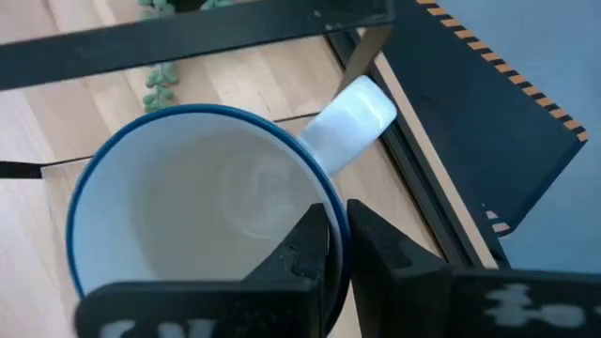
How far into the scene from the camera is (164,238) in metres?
0.119

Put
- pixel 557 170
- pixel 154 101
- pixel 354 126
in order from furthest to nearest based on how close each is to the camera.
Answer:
pixel 557 170 > pixel 154 101 > pixel 354 126

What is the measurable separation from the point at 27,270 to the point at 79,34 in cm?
25.9

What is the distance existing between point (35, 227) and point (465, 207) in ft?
1.121

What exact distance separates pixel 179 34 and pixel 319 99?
0.548 ft

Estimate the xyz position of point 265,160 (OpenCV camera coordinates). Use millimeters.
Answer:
(-15, -4, 123)

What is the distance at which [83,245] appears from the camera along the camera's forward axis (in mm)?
99

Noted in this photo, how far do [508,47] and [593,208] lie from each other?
0.619 metres

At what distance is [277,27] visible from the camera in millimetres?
83

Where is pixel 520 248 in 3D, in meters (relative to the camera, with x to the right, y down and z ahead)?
(0.738, 0.263, 1.007)

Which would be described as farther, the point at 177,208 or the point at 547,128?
the point at 547,128

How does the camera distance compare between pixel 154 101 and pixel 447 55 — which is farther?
pixel 447 55

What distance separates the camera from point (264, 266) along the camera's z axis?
0.206 feet

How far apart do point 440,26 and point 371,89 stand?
109.2 cm

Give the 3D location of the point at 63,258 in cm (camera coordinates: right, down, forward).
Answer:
(-19.3, 7.2, 24.4)

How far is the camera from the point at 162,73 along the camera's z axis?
0.243 meters

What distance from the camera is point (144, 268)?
0.373 feet

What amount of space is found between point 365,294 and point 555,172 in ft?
4.037

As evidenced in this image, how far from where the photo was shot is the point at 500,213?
99.3 cm

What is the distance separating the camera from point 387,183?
23.2 centimetres

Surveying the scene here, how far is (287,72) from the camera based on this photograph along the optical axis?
0.243 m

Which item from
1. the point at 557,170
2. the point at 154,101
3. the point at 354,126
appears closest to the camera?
the point at 354,126
